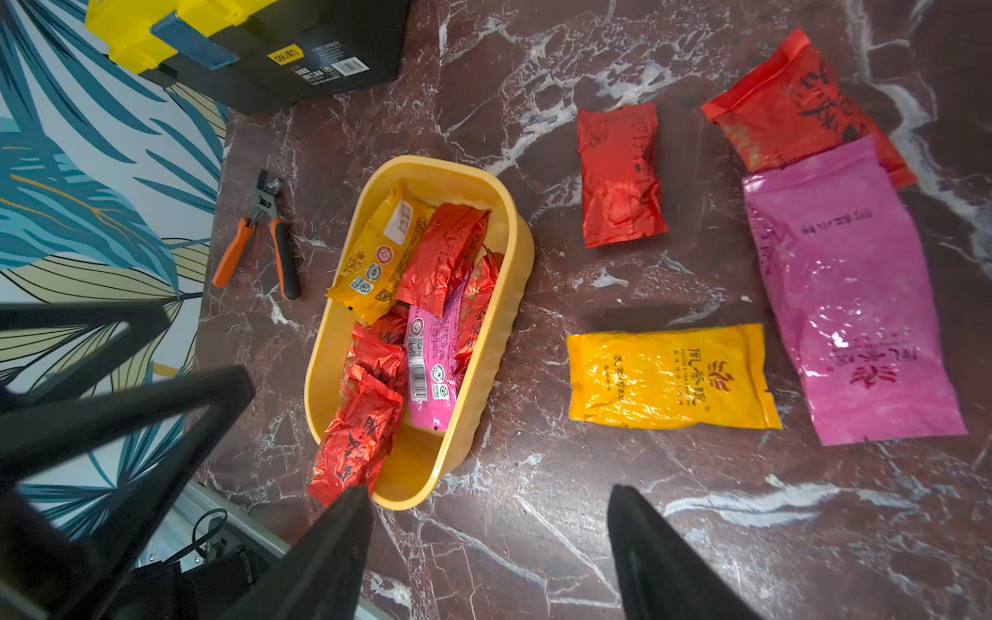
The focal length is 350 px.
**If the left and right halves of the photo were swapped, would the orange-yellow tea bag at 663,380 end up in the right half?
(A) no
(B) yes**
A

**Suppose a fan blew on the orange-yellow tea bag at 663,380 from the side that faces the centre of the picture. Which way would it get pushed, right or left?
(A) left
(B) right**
B

